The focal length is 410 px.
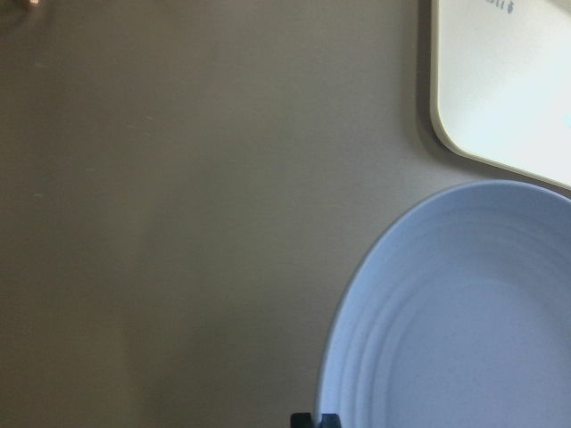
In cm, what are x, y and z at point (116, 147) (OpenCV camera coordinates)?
(-9.3, -3.8, 22.8)

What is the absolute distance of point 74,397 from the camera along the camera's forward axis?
7.93 inches

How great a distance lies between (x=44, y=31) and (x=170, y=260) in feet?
0.459

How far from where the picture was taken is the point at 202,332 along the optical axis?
0.772ft

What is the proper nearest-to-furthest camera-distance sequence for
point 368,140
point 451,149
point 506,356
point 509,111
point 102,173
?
1. point 506,356
2. point 102,173
3. point 368,140
4. point 451,149
5. point 509,111

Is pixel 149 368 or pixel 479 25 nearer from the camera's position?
pixel 149 368

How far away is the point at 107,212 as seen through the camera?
221 millimetres

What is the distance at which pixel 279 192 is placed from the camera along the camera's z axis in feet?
0.879

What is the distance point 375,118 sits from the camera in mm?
311

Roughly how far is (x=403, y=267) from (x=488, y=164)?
0.730ft

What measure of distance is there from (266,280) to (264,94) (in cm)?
12.2

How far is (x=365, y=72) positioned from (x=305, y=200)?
0.386 feet

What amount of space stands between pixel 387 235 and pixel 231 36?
0.579ft

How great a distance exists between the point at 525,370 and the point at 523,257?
56mm

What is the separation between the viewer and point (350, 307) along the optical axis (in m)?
0.169

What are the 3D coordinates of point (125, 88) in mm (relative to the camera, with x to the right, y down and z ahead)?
(-91, -72, 235)

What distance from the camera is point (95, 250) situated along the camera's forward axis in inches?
8.47

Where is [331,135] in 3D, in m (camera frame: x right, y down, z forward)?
(0.032, -0.057, 0.291)

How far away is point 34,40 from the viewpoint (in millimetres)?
217

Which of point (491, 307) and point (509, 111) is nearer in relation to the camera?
point (491, 307)

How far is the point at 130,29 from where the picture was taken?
0.792ft

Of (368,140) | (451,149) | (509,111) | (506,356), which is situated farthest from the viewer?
(509,111)

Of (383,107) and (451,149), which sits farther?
(451,149)
